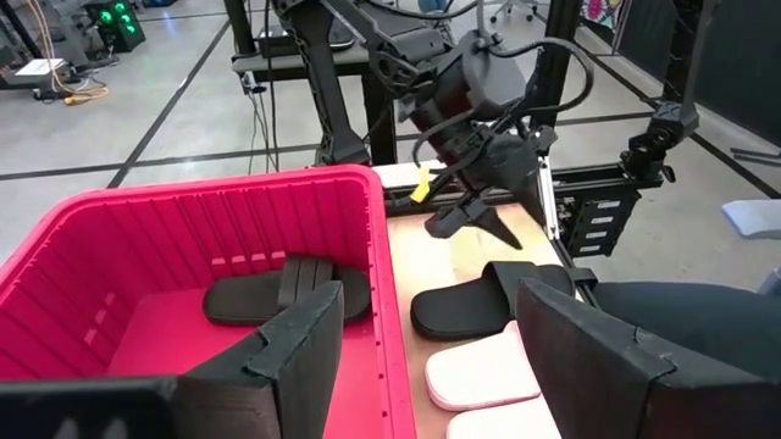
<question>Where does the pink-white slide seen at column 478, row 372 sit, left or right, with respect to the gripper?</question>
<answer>That's right.</answer>
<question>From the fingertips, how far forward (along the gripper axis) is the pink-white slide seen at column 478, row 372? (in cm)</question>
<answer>That'd be 31.0 cm.</answer>
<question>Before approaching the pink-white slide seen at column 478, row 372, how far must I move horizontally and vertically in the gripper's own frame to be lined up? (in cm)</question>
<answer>Go 9.7 cm right and 29.4 cm down.</answer>
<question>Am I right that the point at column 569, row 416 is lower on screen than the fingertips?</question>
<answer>Yes.</answer>
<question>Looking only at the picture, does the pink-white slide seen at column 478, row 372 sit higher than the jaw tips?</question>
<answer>No.</answer>
